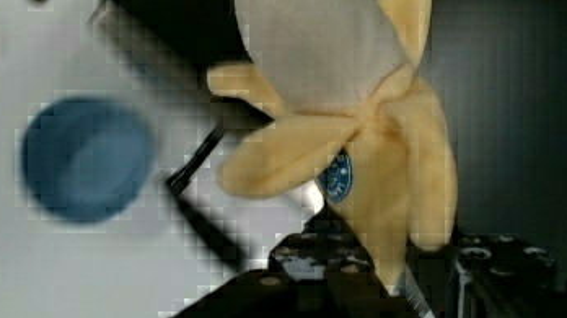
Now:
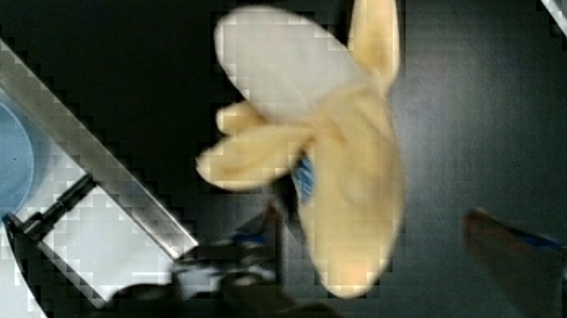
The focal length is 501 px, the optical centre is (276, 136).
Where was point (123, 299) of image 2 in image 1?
on the gripper
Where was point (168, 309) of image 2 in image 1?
on the gripper
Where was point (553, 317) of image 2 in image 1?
on the gripper
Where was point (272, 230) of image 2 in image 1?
on the gripper
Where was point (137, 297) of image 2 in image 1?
on the gripper
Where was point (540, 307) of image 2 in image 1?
on the gripper
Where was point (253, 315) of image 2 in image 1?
on the gripper
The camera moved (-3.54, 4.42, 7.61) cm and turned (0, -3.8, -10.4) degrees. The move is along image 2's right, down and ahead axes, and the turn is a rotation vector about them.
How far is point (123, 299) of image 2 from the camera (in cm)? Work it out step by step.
In image 1: it moves with the camera, so can't triangulate
Estimated depth ≈ 10.1 cm
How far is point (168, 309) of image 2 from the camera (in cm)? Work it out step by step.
In image 1: it moves with the camera, so can't triangulate
Estimated depth ≈ 10.0 cm
